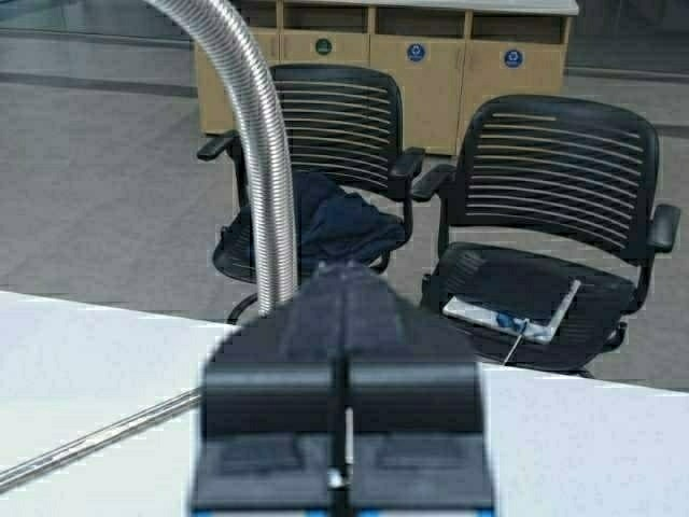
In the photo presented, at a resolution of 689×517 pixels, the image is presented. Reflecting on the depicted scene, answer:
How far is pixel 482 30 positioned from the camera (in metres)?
3.198

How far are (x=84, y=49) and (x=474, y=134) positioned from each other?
13.881 ft

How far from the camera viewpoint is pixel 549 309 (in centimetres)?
150.3

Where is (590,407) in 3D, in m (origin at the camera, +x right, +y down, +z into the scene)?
(0.244, 0.192, 0.788)

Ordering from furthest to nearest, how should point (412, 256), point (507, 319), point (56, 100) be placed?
point (56, 100), point (412, 256), point (507, 319)

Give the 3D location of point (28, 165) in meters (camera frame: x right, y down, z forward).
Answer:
(-1.656, -0.352, 3.322)

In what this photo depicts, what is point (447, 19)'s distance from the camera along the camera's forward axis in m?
3.169

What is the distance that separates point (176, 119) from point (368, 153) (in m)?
2.547

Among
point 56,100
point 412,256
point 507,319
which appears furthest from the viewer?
point 56,100

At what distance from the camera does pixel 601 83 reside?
15.483ft

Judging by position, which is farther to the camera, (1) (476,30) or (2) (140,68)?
(2) (140,68)

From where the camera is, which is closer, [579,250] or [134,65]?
[579,250]

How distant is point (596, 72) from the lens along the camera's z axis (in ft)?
15.487

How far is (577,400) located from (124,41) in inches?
189.35

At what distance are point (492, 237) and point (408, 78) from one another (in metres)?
0.944

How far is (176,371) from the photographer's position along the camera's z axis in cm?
82.5

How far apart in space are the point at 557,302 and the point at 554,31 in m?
1.993

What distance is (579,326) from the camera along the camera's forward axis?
4.857ft

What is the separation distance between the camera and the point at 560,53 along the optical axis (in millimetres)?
3090

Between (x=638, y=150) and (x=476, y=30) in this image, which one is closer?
(x=638, y=150)

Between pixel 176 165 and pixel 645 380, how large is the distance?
2.322 m

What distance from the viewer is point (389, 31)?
323.8 cm

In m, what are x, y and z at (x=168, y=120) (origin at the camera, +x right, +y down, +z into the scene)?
(-1.176, -0.678, 3.968)
